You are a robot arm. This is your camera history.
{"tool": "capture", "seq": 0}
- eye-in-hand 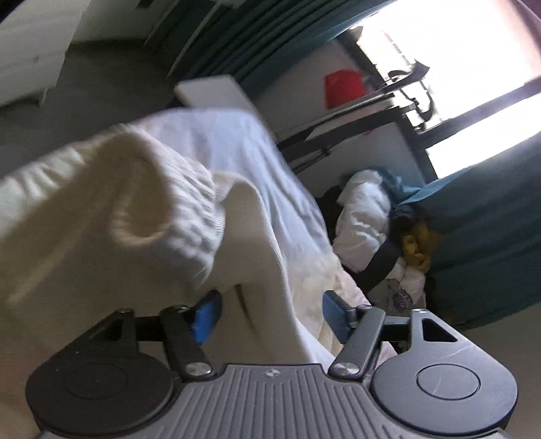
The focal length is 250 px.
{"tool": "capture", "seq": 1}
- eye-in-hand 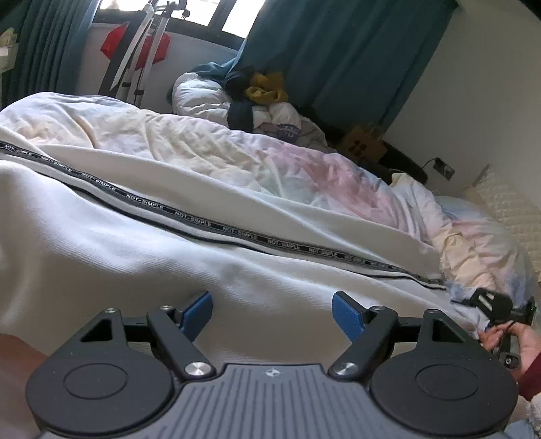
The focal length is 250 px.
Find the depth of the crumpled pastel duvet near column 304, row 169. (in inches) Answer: 22.6
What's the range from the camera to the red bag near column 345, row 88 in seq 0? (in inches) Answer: 38.2
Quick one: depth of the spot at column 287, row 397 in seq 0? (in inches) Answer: 2.0
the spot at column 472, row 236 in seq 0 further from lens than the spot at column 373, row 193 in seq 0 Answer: yes
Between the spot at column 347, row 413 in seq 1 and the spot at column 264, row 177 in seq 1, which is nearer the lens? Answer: spot at column 347, row 413 in seq 1
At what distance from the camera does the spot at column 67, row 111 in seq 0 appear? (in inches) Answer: 29.7
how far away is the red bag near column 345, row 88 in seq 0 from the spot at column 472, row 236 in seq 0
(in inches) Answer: 46.7
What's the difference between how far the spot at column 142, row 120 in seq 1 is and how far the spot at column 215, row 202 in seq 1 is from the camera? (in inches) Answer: 5.3
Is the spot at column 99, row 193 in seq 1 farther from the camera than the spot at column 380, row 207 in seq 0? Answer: no
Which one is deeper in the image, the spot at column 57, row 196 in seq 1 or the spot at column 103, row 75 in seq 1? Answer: spot at column 103, row 75 in seq 1
